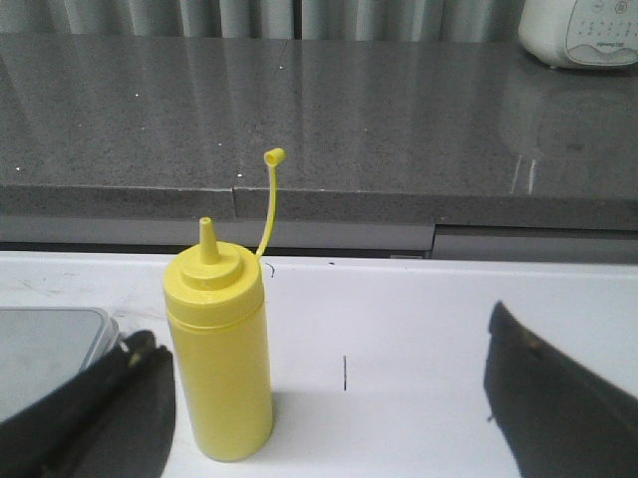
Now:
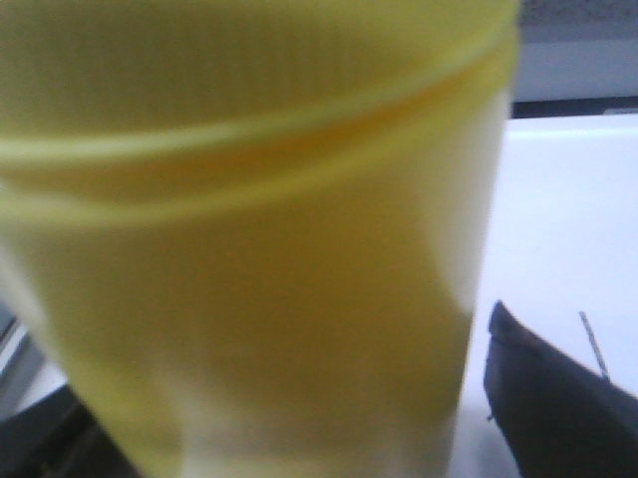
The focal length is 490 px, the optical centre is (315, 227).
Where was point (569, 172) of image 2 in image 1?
[362, 289]
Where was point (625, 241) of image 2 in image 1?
[373, 326]
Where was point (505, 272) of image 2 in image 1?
[319, 338]
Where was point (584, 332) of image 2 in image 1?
[343, 364]
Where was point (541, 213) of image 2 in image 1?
[343, 310]
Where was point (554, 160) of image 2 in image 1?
[357, 282]
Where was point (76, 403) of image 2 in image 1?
on the gripper
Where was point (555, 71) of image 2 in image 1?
[364, 235]
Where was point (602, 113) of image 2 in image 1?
[389, 255]
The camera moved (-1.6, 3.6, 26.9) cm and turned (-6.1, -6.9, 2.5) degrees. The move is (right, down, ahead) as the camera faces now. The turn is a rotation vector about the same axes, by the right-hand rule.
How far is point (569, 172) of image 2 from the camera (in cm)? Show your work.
Same point in image 1: (362, 289)
Lens distortion: small
Without the rotation = (362, 289) rotated by (6.1, 6.9, -2.5) degrees = (424, 234)
Parallax in x = 424 - 569 = -145 px
Pixels from centre = 424 - 315 = 109 px
Depth = (focal length * move right - pixels from centre * move ahead) / parallax = (490 * (-1.6) - 109 * 26.9) / (-145) = (-784 - 2932.1) / (-145) = -3716.1 / (-145) = 25.6 cm
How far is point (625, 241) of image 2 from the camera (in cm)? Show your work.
Same point in image 1: (373, 326)
Lens distortion: small
Without the rotation = (373, 326) rotated by (6.1, 6.9, -2.5) degrees = (436, 270)
Parallax in x = 436 - 625 = -189 px
Pixels from centre = 436 - 315 = 121 px
Depth = (focal length * move right - pixels from centre * move ahead) / parallax = (490 * (-1.6) - 121 * 26.9) / (-189) = (-784 - 3254.9) / (-189) = -4038.9 / (-189) = 21.4 cm
